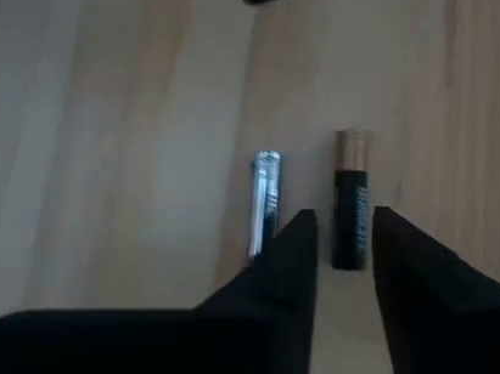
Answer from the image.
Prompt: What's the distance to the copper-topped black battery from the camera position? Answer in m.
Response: 0.118 meters

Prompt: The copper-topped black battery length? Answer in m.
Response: 0.043 meters

